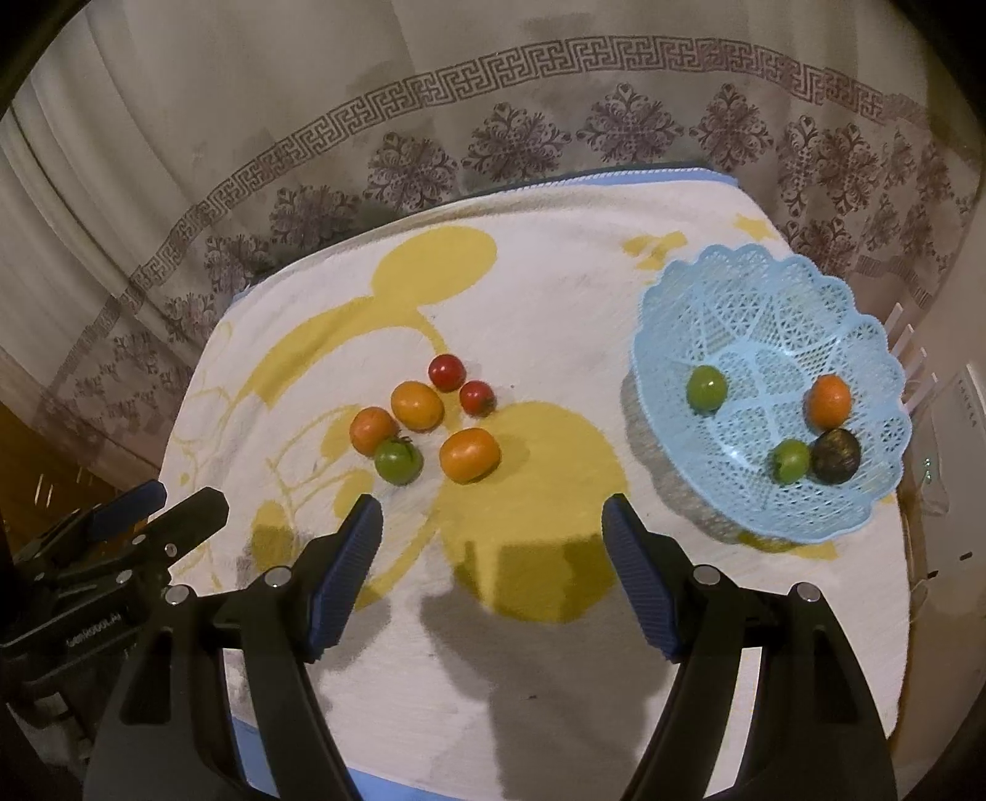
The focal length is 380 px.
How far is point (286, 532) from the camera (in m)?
0.290
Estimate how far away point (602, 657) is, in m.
0.184
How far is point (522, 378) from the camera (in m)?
0.295
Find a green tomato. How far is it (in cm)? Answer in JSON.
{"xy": [399, 463], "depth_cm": 26.7}
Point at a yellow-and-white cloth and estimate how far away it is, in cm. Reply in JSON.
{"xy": [494, 666], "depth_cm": 20.0}
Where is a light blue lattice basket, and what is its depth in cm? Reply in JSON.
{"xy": [775, 323], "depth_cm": 23.2}
